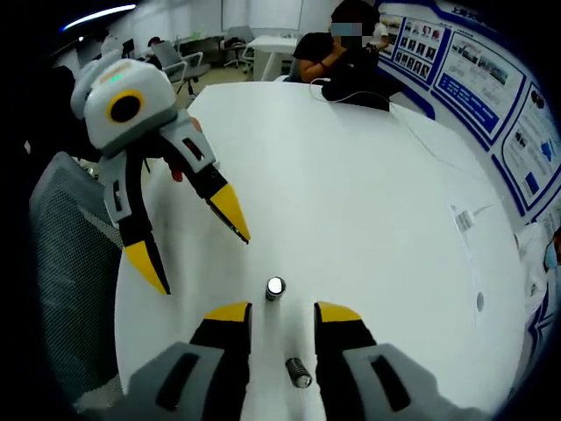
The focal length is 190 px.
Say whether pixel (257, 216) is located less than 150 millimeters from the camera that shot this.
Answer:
No.
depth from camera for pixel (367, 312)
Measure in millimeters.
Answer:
172 millimeters from the camera.
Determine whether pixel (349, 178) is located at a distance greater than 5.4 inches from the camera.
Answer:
Yes.
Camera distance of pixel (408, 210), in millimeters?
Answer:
Looks like 250 millimeters.
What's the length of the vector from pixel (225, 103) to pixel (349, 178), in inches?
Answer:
Estimated: 13.5 inches.
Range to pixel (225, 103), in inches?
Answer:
Approximately 14.7 inches.
